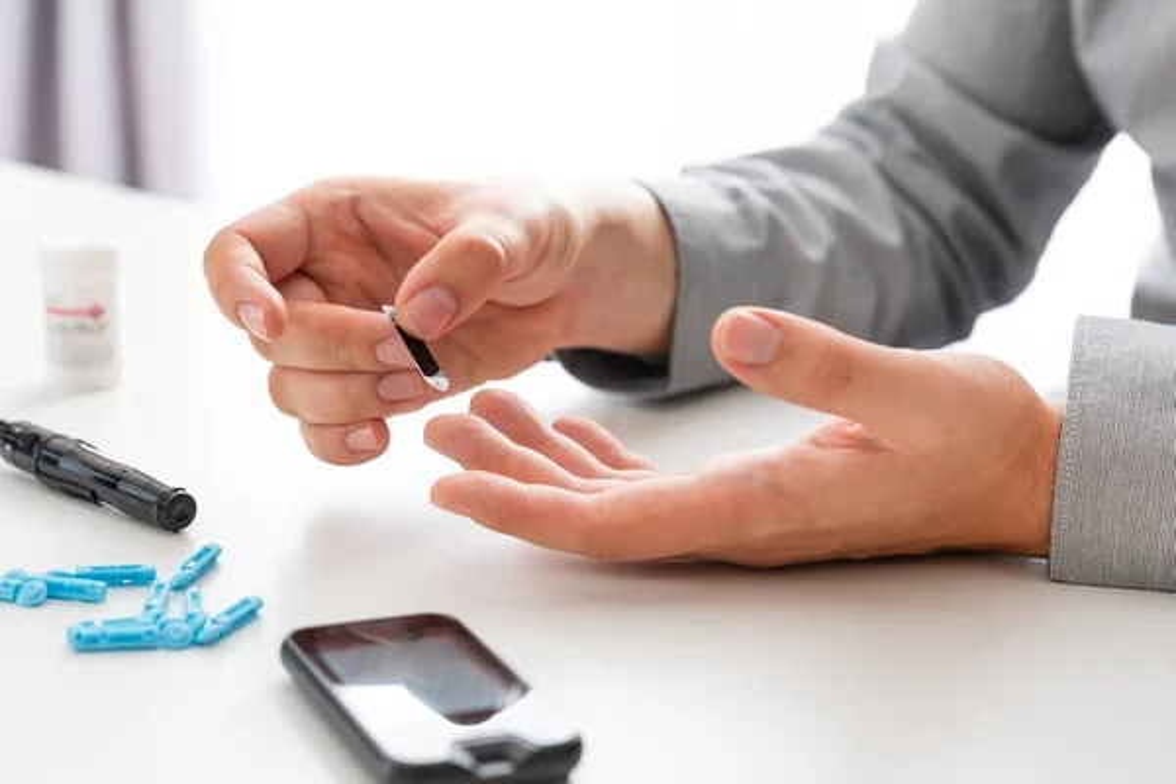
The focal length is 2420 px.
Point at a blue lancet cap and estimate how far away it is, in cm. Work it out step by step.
Location: (114, 637)
Opposite edges: (67, 637), (157, 636)
Apparent size = √((157 − 67)² + (637 − 636)²) = 90 px
Physical size ≈ 2.5 cm
Depth = focal length × physical size ÷ apparent size = 2420 × 2.5 ÷ 90 = 67.2 cm
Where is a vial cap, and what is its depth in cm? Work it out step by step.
Location: (79, 257)
Opposite edges: (40, 255), (118, 259)
Apparent size = √((118 − 40)² + (259 − 255)²) = 78 px
Physical size ≈ 2.9 cm
Depth = focal length × physical size ÷ apparent size = 2420 × 2.9 ÷ 78 = 90.0 cm
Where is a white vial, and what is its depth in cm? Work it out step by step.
Location: (81, 314)
Opposite edges: (77, 244), (87, 389)
Apparent size = √((87 − 77)² + (389 − 244)²) = 145 px
Physical size ≈ 5.3 cm
Depth = focal length × physical size ÷ apparent size = 2420 × 5.3 ÷ 145 = 88.5 cm
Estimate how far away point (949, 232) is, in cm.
99.0
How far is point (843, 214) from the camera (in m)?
0.97
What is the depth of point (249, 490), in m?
0.79
